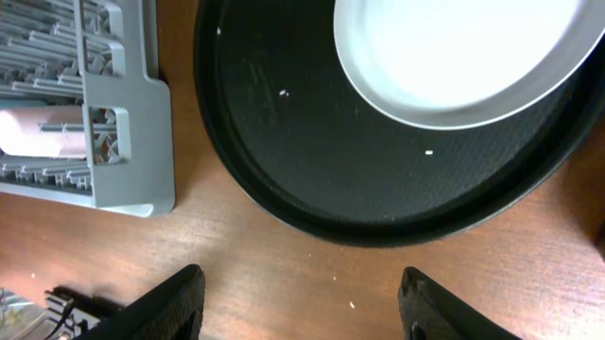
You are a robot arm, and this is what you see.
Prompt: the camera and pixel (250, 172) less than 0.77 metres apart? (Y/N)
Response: Y.

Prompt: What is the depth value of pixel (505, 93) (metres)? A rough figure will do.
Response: Roughly 0.23 metres from the viewpoint.

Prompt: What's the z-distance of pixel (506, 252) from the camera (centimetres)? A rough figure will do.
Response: The depth is 25 centimetres.

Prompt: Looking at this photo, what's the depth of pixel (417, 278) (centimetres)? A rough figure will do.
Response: The camera is 8 centimetres from pixel (417, 278).

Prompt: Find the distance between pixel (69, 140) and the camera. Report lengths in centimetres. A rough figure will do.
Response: Roughly 40 centimetres.

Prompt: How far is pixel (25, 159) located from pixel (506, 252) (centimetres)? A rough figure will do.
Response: The distance is about 71 centimetres.

